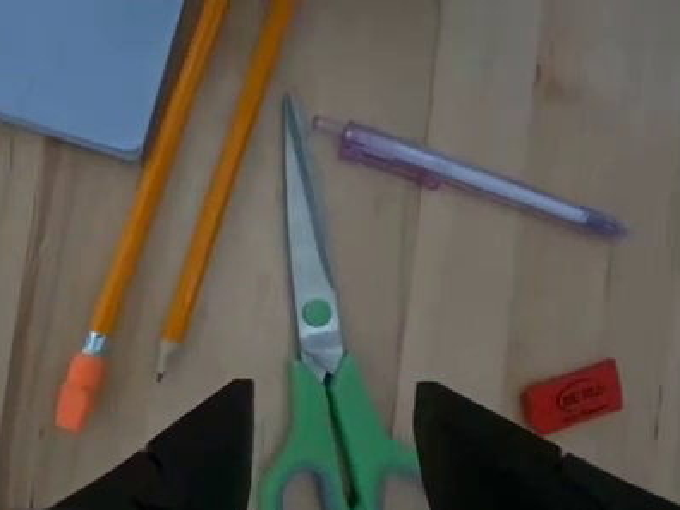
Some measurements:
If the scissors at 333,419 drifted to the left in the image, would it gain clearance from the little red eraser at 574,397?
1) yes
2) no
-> 1
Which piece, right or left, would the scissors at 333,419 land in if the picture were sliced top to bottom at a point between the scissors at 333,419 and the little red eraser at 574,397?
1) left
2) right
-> 1
